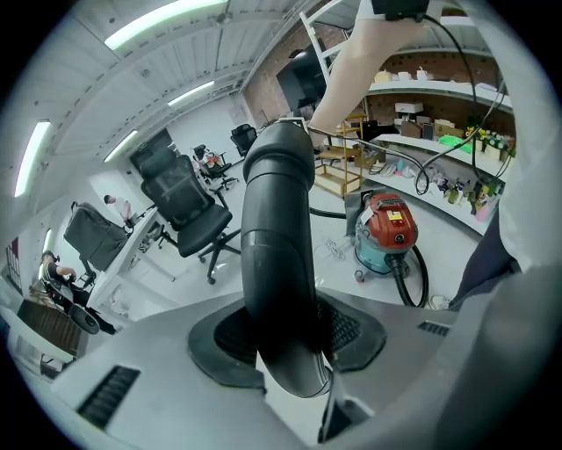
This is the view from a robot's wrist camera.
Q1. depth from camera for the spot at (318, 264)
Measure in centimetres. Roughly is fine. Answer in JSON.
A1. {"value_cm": 92}

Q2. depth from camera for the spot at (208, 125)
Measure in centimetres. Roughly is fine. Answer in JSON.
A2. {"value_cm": 363}

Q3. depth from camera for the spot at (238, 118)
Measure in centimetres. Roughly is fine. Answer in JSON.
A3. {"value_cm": 404}

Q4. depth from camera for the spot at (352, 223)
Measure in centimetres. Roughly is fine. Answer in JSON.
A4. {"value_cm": 83}

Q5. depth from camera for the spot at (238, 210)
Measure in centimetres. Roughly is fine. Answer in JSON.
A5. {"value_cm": 194}

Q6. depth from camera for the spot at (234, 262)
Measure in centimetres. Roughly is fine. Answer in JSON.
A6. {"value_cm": 119}

